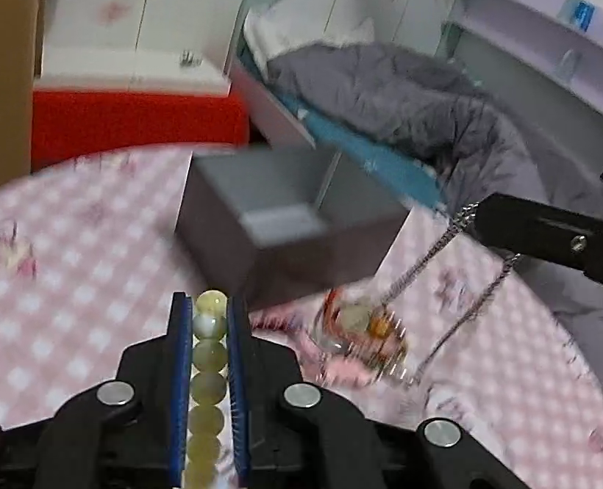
> Which is farther out, the spot at (4,96) or the spot at (64,205)?
spot at (4,96)
> Now find how far the spot at (4,96) is from the spot at (10,110). In mm, please. A rough figure will do. Digits only.
37
> What's the z-distance of the spot at (151,136) from the camera? In mm, please. A rough figure will do. Digits only.
1357
> Camera distance of the spot at (590,258)? In mm, please. A rough figure will do. Digits only.
126
> Work out which of the spot at (286,379) and the spot at (277,193) is closer to the camera.
spot at (286,379)
> Estimate the camera's range to the spot at (10,110). In mm, please. A rough figure will do. Digits only.
773
